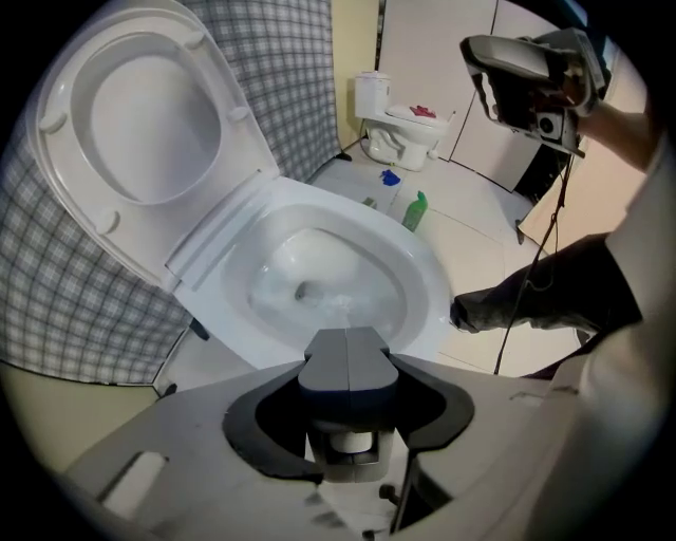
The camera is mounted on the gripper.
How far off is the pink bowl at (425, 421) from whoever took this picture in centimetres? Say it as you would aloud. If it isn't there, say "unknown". unknown
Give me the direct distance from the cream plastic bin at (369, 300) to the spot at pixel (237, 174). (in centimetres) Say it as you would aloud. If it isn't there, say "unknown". unknown
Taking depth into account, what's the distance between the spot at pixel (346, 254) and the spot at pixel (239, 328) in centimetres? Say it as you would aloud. Twenty-nine centimetres
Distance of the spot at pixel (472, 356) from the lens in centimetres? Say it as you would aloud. Fifty-two centimetres
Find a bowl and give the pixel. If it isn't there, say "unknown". (318, 265)
